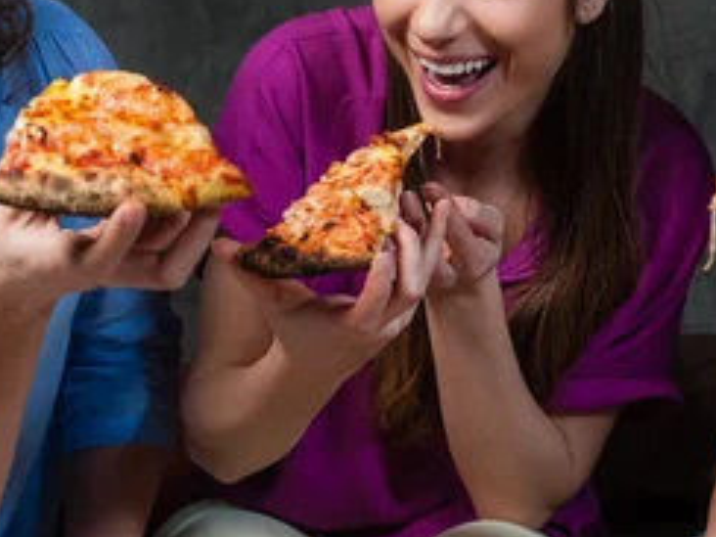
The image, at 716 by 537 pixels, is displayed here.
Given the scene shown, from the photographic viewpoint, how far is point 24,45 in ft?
5.77

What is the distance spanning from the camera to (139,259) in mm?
1426

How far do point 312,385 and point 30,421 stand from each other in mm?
259

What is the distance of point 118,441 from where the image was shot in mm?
1750

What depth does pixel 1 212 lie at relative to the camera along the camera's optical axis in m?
1.39

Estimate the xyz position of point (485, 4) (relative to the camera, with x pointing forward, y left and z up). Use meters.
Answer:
(1.74, -0.12, 0.24)

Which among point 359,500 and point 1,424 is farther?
point 359,500

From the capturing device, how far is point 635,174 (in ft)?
6.15

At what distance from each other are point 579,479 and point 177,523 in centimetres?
38

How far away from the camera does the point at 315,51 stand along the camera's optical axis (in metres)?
1.91

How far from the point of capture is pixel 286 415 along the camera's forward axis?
65.5 inches

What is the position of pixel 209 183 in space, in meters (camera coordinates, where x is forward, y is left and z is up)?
(1.41, 0.11, 0.06)

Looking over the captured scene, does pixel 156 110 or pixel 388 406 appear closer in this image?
pixel 156 110

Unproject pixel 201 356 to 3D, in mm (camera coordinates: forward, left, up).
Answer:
(1753, 142, -80)

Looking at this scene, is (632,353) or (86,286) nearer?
(86,286)

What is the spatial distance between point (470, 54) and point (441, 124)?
0.23 ft

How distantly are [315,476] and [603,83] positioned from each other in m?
0.47

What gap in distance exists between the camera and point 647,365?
1855mm

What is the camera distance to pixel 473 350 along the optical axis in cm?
168

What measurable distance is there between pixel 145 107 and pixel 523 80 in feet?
1.51

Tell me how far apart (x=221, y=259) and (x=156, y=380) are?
148mm
